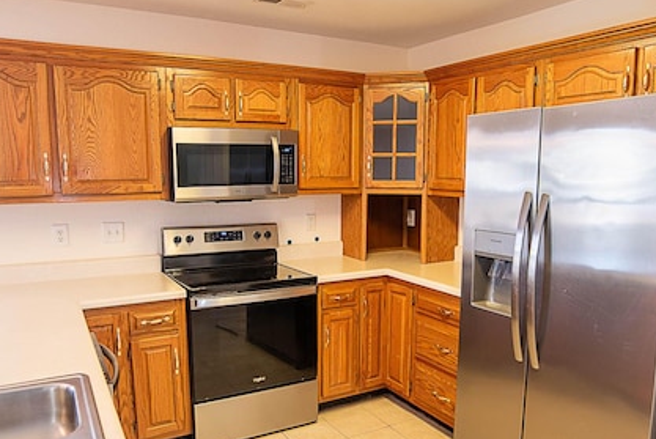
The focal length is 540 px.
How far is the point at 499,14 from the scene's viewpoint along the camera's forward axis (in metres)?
3.21

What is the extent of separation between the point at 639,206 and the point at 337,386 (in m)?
2.09

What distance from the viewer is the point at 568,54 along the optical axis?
2.61 meters

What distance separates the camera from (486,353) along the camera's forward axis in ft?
7.60

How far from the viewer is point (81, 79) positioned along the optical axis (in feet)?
8.96

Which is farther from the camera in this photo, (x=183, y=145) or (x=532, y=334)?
(x=183, y=145)

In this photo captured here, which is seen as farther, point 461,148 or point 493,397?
point 461,148

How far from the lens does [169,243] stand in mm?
3176

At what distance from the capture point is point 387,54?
401 cm

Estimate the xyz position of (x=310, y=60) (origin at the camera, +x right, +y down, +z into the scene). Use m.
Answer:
(-0.12, -1.05, 3.68)

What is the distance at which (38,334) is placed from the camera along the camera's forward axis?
199 centimetres

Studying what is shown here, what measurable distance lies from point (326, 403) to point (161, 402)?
107cm

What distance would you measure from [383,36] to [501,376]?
2.43 meters

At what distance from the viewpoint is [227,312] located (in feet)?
9.27

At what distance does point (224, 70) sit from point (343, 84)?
777 mm

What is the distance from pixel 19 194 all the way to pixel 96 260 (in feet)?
1.89

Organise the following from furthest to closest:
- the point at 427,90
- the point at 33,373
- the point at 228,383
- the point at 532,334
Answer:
the point at 427,90
the point at 228,383
the point at 532,334
the point at 33,373

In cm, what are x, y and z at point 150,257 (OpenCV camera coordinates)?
(-105, 23, 318)

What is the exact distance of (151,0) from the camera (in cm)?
294

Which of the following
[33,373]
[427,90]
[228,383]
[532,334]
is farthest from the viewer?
[427,90]

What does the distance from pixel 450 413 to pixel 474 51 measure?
2241mm

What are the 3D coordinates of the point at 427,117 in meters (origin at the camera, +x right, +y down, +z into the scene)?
(0.62, -0.63, 3.43)
